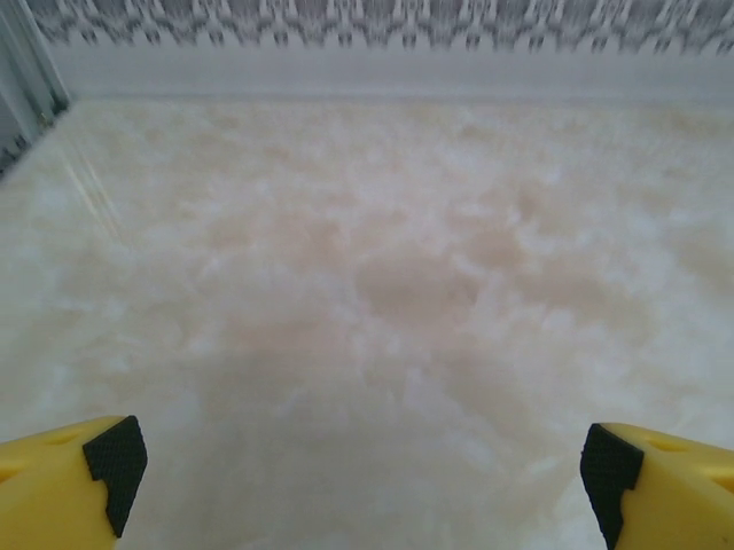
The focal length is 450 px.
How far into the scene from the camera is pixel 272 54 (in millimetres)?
426

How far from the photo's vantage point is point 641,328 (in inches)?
9.78

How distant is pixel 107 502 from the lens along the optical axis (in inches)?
3.23

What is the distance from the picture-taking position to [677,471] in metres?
0.07

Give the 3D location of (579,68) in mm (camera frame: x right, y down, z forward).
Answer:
(213, -203, 431)

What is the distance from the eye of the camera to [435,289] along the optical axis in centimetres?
26.7

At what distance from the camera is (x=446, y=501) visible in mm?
187

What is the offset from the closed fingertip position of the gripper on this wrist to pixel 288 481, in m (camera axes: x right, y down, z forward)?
(-0.031, 0.052, 0.098)

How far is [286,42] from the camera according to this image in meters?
0.42

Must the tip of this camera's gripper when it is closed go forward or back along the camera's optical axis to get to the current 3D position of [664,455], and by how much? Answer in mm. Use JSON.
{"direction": "back", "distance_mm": 20}

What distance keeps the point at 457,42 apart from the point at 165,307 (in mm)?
351

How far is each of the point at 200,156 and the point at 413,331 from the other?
233 millimetres

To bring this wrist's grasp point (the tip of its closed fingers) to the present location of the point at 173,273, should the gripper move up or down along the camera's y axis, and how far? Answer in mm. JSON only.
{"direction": "up", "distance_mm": 38}

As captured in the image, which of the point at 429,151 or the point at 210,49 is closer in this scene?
the point at 429,151

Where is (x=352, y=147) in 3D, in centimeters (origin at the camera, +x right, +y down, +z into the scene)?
(-0.6, -10.8, 37.0)

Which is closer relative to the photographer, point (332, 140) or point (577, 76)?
point (332, 140)

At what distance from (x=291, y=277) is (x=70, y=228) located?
0.16 metres

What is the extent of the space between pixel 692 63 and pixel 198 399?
0.52 meters

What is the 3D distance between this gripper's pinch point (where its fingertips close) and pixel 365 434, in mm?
119

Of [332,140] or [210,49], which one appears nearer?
[332,140]

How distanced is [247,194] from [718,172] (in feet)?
1.20

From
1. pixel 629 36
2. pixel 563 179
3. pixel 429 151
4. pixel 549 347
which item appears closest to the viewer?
pixel 549 347

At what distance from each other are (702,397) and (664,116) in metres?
0.30

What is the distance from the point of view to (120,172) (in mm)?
345

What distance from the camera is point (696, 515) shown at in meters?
0.06

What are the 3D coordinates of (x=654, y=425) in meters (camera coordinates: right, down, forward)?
(0.139, 0.069, 0.210)

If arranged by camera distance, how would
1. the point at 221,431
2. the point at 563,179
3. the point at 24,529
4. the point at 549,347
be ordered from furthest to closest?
the point at 563,179, the point at 549,347, the point at 221,431, the point at 24,529
